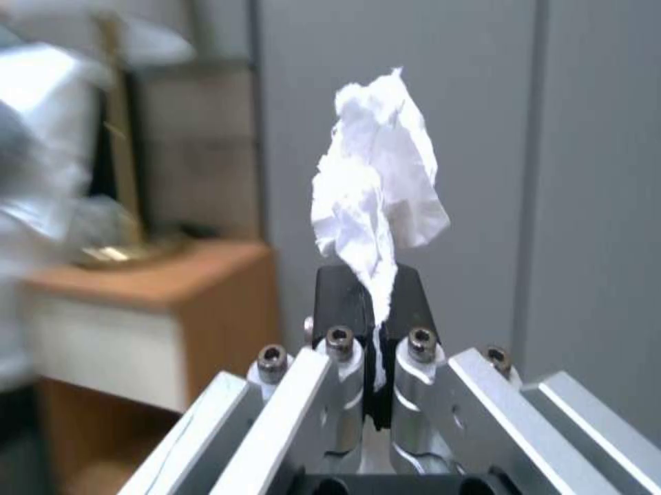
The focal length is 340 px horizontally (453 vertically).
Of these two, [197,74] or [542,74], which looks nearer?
[542,74]

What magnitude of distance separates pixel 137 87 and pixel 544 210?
2.980ft

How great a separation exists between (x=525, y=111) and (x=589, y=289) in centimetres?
26.9

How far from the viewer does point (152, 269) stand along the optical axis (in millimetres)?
617

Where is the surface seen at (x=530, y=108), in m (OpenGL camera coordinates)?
(0.340, 0.179, -0.561)

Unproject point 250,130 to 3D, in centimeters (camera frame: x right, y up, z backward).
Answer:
(-17.8, 19.6, -74.3)

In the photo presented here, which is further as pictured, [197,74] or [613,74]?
[197,74]

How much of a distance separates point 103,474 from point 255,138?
2.131 feet

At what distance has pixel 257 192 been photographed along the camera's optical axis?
2.534 feet

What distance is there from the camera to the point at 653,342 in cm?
57.9

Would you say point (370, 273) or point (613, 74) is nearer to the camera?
point (370, 273)

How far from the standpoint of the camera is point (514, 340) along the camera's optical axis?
0.661 m

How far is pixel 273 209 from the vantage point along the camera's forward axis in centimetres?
76.9

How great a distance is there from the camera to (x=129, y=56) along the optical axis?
760 millimetres

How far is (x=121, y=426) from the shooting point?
85.0 cm

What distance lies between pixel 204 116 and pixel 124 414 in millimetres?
621

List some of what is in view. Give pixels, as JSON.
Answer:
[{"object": "tissue", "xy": [379, 179]}]

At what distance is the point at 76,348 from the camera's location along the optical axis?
0.567 m
